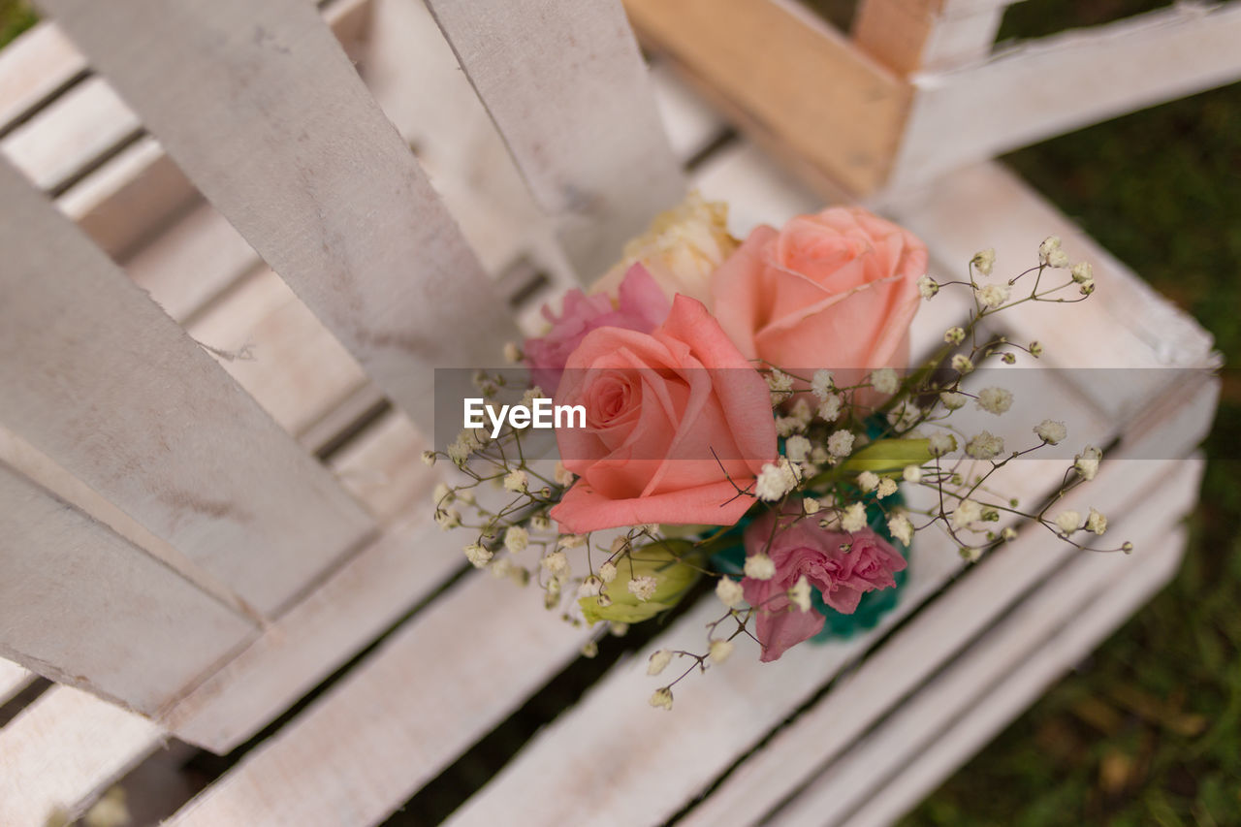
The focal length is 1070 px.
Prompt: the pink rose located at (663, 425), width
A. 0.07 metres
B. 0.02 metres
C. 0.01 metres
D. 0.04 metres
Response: A. 0.07 metres

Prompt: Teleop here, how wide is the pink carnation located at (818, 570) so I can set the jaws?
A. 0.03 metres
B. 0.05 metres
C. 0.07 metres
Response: B. 0.05 metres

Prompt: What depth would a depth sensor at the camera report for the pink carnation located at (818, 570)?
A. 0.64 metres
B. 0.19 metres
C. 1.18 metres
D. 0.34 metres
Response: D. 0.34 metres

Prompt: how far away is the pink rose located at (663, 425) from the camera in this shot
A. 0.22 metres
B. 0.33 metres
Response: B. 0.33 metres

